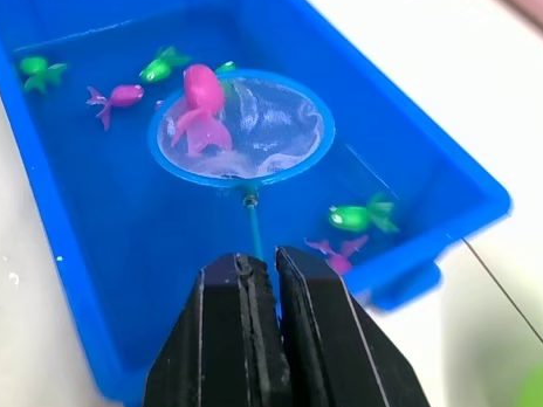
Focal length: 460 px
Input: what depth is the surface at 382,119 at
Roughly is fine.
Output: About 26cm.
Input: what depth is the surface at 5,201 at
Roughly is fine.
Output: About 27cm.
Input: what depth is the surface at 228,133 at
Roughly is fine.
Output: About 20cm.
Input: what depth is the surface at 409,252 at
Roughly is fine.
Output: About 21cm.
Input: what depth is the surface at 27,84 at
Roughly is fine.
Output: About 31cm.
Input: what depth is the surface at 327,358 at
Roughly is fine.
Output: About 6cm.
